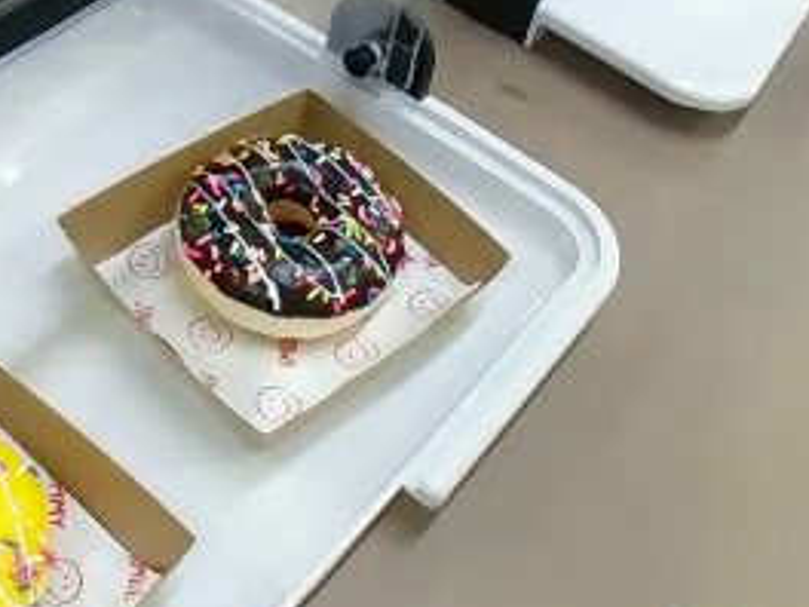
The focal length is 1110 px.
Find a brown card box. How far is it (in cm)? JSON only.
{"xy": [90, 476], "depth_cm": 38.4}
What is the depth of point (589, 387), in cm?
47.3
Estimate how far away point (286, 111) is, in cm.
49.8
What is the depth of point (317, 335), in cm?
44.1
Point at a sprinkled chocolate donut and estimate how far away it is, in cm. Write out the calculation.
Location: (292, 234)
Edge pixels: (179, 236), (402, 236)
Apparent size = 402 - 179 = 223 px
Physical size: about 9.2 cm
Depth = focal length * physical size / apparent size = 1110 * 9.2 / 223 = 45.8 cm
